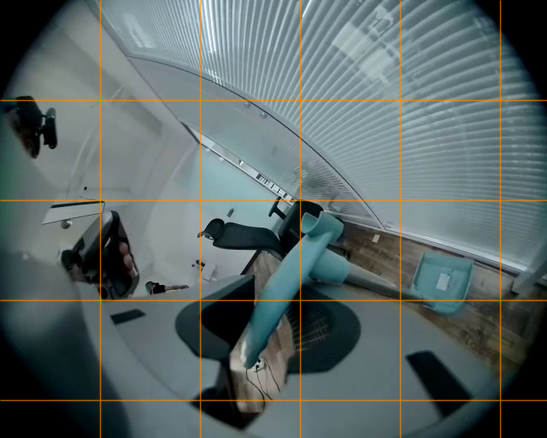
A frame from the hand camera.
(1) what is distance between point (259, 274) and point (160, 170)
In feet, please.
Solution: about 9.5 feet
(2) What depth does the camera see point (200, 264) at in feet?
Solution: about 8.0 feet
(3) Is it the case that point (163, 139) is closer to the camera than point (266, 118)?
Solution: no
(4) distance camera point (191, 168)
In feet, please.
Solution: about 7.3 feet
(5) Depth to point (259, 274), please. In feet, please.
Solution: about 7.0 feet
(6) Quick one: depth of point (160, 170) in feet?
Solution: about 6.9 feet
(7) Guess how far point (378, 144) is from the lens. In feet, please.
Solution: about 1.1 feet
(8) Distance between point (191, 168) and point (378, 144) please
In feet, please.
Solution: about 9.2 feet
